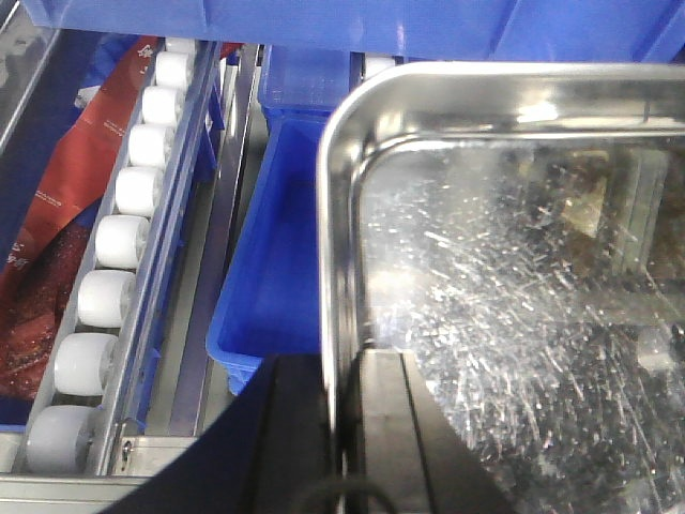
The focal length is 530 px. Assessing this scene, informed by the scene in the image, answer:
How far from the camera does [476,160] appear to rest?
0.164 meters

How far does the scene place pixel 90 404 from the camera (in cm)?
24.8

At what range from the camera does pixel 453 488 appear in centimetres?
7.0

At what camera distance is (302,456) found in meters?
0.082

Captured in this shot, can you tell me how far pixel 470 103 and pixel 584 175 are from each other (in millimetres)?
43

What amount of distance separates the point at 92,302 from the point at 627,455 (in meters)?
0.238

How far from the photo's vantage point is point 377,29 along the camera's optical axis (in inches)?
13.39

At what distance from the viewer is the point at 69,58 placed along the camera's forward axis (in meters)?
0.344

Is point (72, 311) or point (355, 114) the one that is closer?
point (355, 114)

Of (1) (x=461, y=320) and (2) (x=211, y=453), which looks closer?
(2) (x=211, y=453)

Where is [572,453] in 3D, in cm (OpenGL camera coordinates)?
(6.4, -5.8, -14.2)

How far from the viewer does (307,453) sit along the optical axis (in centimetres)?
8.2

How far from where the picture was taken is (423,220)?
154 mm

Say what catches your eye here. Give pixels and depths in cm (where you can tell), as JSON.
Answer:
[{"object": "white roller track", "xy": [117, 247], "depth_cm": 29.1}, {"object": "red bag", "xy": [64, 257]}, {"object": "silver tray", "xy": [515, 300], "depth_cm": 15.0}]

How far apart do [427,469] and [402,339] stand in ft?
0.223

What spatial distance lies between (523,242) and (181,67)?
0.353 meters

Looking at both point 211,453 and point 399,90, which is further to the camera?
point 399,90

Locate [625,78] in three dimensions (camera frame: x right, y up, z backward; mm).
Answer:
(87, 45, -157)
